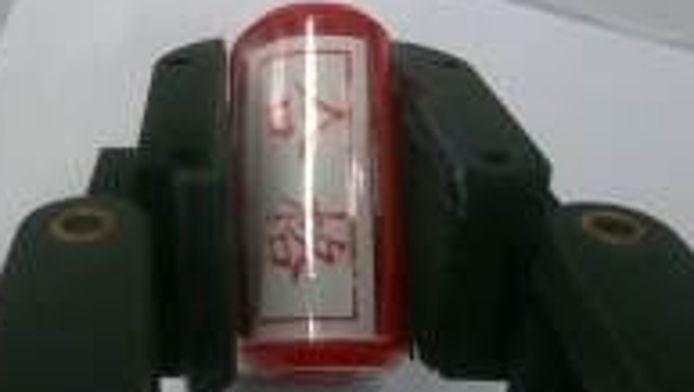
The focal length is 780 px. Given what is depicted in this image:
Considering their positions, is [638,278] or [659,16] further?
[659,16]

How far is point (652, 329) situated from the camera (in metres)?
0.069

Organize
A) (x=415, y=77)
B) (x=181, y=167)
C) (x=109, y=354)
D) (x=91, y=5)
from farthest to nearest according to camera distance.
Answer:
(x=91, y=5), (x=415, y=77), (x=181, y=167), (x=109, y=354)

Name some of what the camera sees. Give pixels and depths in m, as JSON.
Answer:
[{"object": "paper", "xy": [641, 170], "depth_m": 0.143}, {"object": "stamp", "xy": [311, 196], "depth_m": 0.100}]

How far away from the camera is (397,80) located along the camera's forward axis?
4.27 inches

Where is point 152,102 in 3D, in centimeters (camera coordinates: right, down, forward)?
(-2.5, -1.2, 9.6)

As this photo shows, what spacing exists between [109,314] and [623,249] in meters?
0.050

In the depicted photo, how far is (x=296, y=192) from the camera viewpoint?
100 millimetres

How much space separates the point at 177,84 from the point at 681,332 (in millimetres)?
64

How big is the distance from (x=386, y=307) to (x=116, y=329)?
4.2 cm

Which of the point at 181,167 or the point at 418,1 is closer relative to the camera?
the point at 181,167

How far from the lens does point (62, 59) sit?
13.3cm

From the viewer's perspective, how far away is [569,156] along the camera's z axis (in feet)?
0.464

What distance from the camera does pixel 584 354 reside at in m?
0.073

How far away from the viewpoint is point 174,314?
0.285ft

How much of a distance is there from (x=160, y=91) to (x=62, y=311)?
0.041m

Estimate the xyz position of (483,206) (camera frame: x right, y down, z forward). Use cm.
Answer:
(1.4, 0.1, 8.5)

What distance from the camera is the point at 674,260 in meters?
0.079
